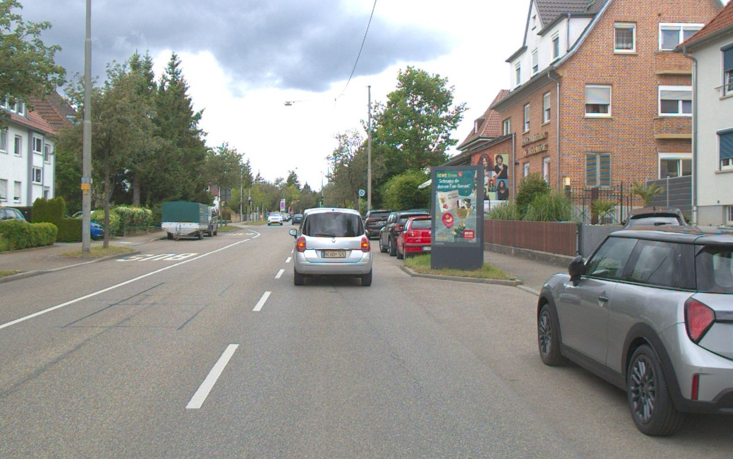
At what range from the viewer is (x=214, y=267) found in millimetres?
21253

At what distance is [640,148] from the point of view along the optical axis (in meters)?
37.1

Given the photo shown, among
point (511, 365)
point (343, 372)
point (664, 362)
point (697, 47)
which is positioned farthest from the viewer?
point (697, 47)

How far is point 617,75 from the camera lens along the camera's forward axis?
37.0 meters

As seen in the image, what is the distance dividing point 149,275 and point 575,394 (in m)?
13.6

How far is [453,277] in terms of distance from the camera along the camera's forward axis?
59.9 feet

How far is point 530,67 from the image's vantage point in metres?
43.9

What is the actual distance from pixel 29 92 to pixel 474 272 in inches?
437

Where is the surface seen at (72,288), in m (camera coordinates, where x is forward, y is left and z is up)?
(15.64, 6.02, -1.14)

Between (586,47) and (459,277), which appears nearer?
(459,277)

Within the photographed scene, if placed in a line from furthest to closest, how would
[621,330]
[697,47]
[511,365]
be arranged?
[697,47] → [511,365] → [621,330]

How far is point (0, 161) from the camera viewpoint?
145 ft

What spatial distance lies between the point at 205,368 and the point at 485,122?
214 feet

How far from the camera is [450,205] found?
1956 cm

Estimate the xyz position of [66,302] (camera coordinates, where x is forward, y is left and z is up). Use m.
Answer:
(12.82, 5.02, -1.16)

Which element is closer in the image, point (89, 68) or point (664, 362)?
point (664, 362)

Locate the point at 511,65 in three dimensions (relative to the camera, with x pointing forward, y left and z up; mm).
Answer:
(47687, -8919, 9585)

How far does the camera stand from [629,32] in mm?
37491

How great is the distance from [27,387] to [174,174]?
55543 millimetres

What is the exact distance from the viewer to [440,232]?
777 inches

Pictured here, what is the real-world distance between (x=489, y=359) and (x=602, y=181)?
3071 centimetres

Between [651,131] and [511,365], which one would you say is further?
[651,131]

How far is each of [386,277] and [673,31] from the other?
25.8 m
